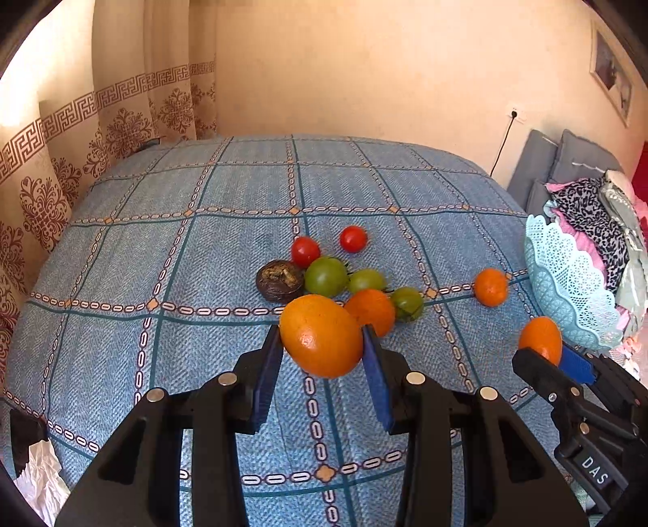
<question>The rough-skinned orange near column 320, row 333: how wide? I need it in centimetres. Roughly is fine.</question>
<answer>4 centimetres</answer>
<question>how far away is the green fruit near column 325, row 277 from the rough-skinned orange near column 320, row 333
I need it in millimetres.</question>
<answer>91 millimetres</answer>
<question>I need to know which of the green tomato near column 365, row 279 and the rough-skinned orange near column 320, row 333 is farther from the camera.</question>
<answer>the green tomato</answer>
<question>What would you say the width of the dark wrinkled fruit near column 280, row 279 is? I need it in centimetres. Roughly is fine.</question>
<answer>4 centimetres</answer>
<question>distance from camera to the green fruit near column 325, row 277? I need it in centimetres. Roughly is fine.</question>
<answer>19 centimetres</answer>
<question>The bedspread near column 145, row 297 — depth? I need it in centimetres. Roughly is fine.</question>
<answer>18 centimetres</answer>
